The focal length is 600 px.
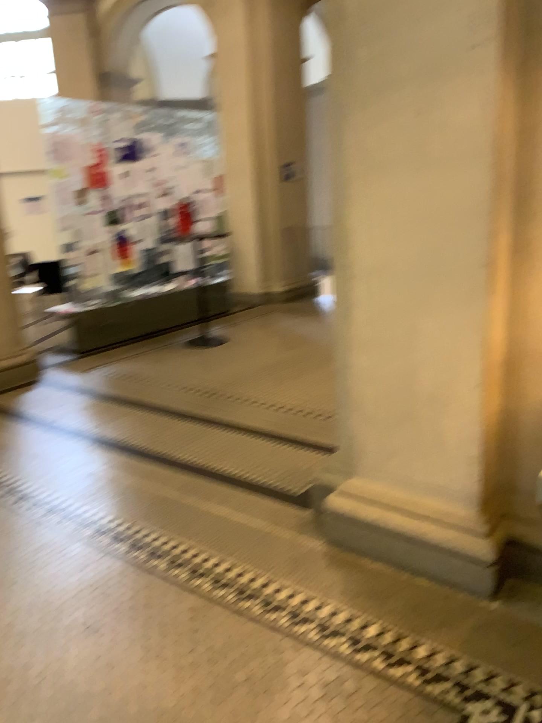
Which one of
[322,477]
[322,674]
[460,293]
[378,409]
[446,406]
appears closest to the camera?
[322,674]

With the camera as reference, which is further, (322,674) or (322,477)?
(322,477)

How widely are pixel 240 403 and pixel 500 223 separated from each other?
2719 millimetres

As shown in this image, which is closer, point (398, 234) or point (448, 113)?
point (448, 113)

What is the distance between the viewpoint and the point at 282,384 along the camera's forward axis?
4.86 m

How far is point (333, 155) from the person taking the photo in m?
2.26

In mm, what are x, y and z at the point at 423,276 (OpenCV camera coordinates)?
(536, -293, 2141)

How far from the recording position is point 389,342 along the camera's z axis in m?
2.29

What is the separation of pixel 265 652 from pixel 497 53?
2059mm

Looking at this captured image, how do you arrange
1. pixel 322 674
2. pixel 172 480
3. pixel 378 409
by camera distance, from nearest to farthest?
pixel 322 674 → pixel 378 409 → pixel 172 480

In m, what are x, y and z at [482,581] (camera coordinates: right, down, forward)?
(0.77, 0.82, 2.21)

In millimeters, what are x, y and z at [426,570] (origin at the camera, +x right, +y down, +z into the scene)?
(597, 817, 2338)

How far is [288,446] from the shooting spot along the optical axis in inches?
143

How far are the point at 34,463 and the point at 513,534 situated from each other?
268cm

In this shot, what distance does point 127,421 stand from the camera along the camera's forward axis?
167 inches

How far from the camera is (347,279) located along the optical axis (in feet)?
7.67

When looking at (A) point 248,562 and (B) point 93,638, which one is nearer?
(B) point 93,638

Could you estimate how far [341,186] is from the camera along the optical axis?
2.25m

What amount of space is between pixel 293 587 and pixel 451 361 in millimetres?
1059

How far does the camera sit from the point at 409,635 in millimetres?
2072

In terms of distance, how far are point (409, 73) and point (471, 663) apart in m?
1.92

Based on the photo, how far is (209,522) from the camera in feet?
9.36

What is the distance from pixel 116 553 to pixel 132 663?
0.69m
